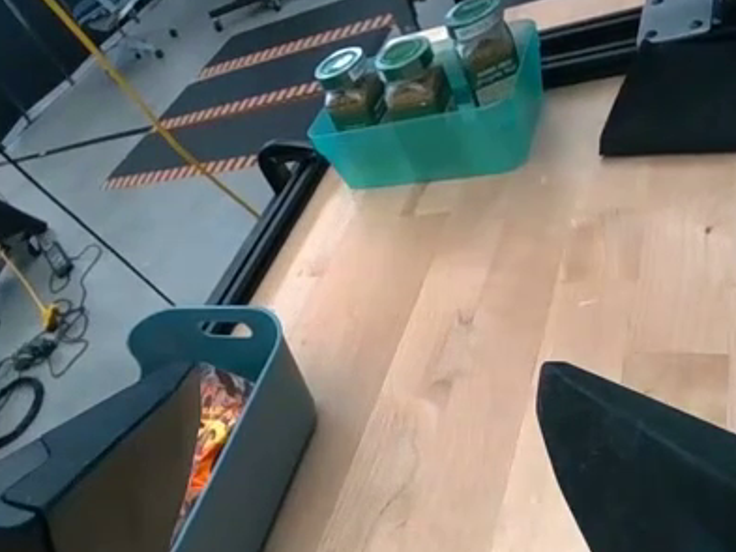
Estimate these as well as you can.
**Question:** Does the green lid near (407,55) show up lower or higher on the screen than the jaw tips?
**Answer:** In the picture, the green lid near (407,55) appears higher than the jaw tips.

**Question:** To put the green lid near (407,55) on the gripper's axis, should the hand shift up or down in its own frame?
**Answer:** Shift up.

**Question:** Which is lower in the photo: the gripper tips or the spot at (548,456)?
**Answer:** The spot at (548,456) is lower in the photo.

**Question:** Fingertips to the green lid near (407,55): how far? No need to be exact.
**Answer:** Around 43 cm, I'd say.

